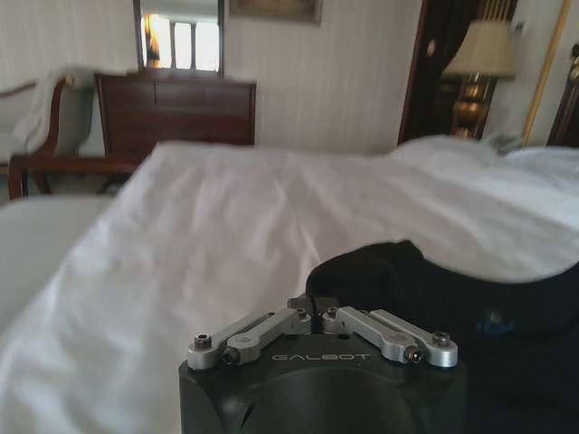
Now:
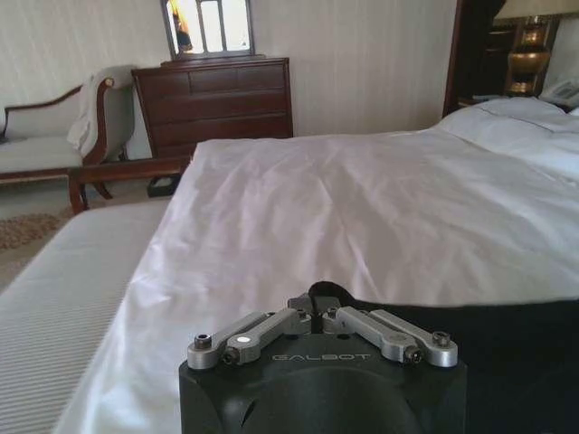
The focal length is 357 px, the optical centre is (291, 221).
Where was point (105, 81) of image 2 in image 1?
[64, 79]
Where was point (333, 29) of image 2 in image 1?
[300, 63]
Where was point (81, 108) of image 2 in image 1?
[34, 103]
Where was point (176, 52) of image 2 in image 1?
[144, 65]
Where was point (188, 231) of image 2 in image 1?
[139, 213]
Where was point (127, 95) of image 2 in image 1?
[86, 97]
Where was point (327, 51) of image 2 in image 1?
[294, 83]
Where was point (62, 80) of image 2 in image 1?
[16, 73]
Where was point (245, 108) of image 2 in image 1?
[209, 124]
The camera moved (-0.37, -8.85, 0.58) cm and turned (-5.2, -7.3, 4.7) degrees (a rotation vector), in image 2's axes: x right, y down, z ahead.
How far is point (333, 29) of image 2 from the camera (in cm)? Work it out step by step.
In image 1: (300, 63)
Lens distortion: small
With the camera's turn undone = (300, 63) rotated by (5.2, 7.3, -4.7) degrees = (332, 19)
Parallax in y = 19 - 29 = -10 px
Pixels from centre = 19 - 221 = -202 px
Depth = (focal length · move down - pixels from centre · move ahead) / parallax = (357 · (-8.85) - (-202) · 0.58) / (-10) = (-3159.45 - (-117.16)) / (-10) = -3042.29 / (-10) = 304.2 cm
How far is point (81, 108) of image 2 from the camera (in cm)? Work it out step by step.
In image 1: (34, 103)
Lens distortion: small
With the camera's turn undone = (34, 103) rotated by (5.2, 7.3, -4.7) degrees = (82, 96)
Parallax in y = 96 - 108 = -12 px
Pixels from centre = 96 - 221 = -125 px
Depth = (focal length · move down - pixels from centre · move ahead) / parallax = (357 · (-8.85) - (-125) · 0.58) / (-12) = (-3159.45 - (-72.5)) / (-12) = -3086.95 / (-12) = 257.2 cm
